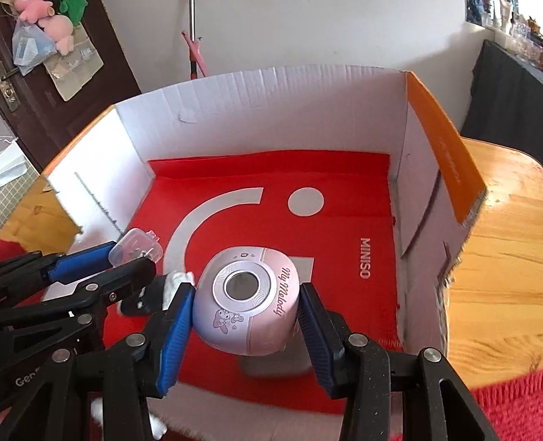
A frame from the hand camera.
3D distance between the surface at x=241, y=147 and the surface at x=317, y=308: 19 centimetres
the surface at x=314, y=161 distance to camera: 24 centimetres
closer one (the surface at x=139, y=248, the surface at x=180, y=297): the surface at x=180, y=297
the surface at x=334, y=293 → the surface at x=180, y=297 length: 11 centimetres
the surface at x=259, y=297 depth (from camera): 10 centimetres
